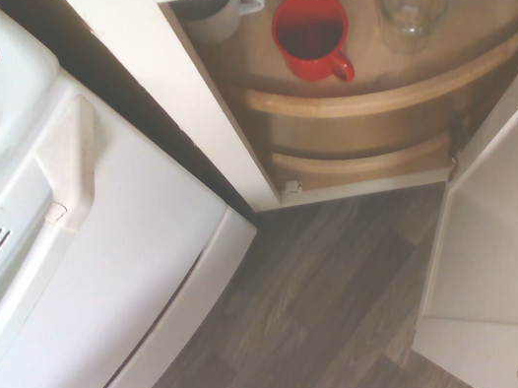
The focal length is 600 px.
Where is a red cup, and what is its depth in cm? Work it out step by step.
Location: (308, 28)
Edge pixels: (275, 42), (346, 32)
Apparent size = sqrt((346 - 275)**2 + (42 - 32)**2) = 72 px
True size ~ 8.4 cm
Depth = focal length * true size / apparent size = 600 * 8.4 / 72 = 70.0 cm
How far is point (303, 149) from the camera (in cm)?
106.1
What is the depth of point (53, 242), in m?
0.50
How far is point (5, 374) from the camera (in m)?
0.58
